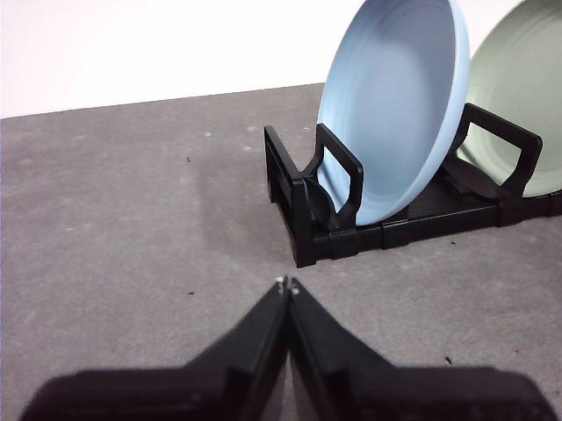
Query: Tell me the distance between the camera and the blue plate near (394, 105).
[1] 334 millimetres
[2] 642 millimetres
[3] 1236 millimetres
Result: [1]
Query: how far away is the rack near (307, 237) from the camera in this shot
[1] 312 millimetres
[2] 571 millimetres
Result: [1]
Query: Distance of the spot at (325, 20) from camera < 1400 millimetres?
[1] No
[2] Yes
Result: [2]
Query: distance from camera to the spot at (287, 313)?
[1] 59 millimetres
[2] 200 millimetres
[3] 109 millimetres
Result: [3]
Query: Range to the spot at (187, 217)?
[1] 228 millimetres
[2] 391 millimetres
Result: [2]
